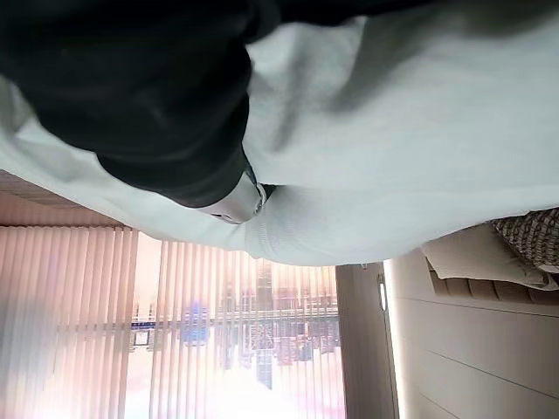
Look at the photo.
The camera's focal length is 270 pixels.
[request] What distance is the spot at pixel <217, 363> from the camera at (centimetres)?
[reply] 206.3 centimetres.
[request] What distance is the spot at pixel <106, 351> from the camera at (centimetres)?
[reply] 188.1 centimetres.
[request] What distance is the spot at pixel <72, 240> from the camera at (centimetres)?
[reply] 194.2 centimetres.
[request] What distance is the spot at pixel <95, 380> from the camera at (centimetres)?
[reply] 183.2 centimetres.
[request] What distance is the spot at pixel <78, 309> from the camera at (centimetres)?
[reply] 187.6 centimetres.
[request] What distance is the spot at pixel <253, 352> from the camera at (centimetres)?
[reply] 214.2 centimetres.
